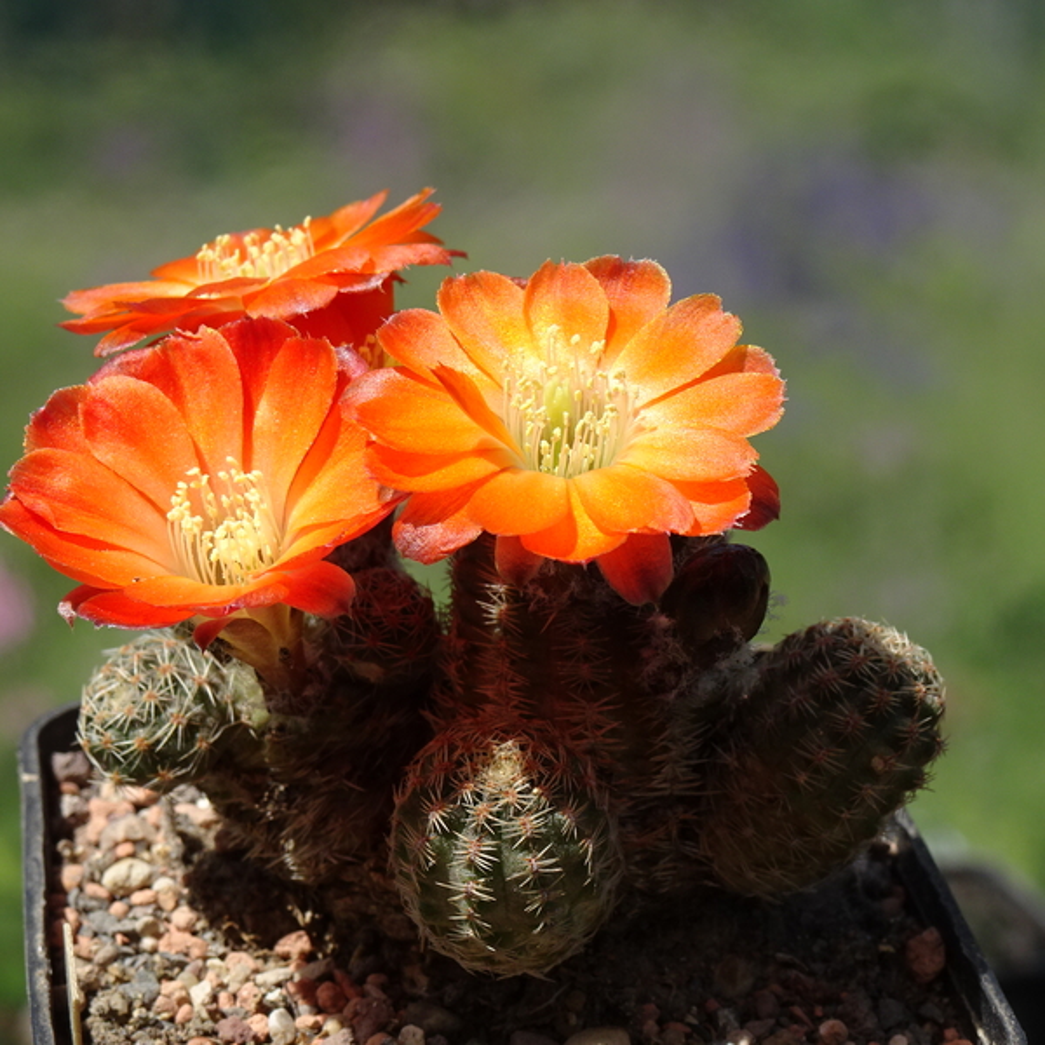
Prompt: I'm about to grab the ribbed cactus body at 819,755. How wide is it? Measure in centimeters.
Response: 1.6

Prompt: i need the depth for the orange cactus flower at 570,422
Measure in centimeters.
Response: 17.4

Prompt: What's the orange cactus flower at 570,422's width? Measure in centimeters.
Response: 3.4

